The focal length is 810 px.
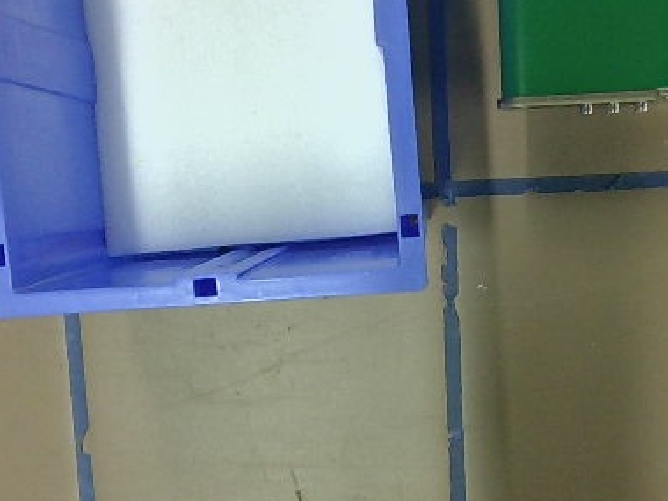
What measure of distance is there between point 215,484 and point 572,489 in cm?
23.1

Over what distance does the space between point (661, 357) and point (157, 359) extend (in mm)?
319

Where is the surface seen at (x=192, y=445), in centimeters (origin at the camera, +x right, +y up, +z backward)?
(-9.1, -12.7, -53.6)

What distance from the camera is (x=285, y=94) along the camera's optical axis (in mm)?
471

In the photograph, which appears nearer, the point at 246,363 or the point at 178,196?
the point at 178,196

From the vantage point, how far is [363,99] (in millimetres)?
466

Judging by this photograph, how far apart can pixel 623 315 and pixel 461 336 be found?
0.101m

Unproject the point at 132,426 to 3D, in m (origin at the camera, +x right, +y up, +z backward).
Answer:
(-0.130, -0.114, -0.540)

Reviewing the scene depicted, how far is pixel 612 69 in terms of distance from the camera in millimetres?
407

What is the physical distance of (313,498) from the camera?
1.731ft

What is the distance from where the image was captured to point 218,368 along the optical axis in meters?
0.528

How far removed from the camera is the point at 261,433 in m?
0.528

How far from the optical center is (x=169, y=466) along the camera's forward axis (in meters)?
0.539

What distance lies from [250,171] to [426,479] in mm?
223

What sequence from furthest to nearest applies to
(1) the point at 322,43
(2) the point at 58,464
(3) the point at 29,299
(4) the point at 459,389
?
1. (2) the point at 58,464
2. (4) the point at 459,389
3. (1) the point at 322,43
4. (3) the point at 29,299

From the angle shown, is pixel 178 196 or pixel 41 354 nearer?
pixel 178 196

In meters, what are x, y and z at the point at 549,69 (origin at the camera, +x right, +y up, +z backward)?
(0.110, 0.093, -0.411)

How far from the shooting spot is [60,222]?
44.5 centimetres

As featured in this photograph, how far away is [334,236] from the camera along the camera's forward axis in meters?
0.474

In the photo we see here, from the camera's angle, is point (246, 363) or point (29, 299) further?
point (246, 363)

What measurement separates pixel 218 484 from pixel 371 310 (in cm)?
15.3

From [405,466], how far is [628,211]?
0.700 feet

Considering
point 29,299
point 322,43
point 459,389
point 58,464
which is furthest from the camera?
point 58,464
